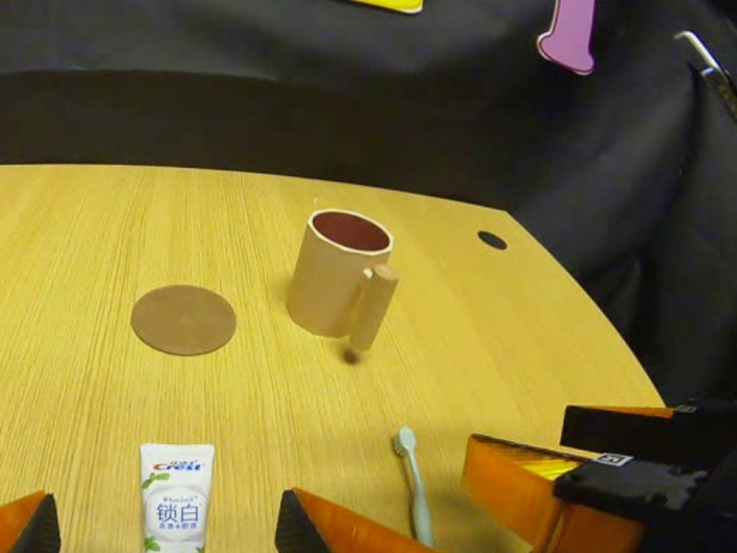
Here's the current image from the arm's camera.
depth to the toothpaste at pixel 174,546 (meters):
0.171
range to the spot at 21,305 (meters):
0.284
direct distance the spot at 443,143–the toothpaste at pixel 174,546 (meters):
0.763
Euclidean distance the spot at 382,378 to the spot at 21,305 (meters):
0.314
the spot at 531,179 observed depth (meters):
0.894
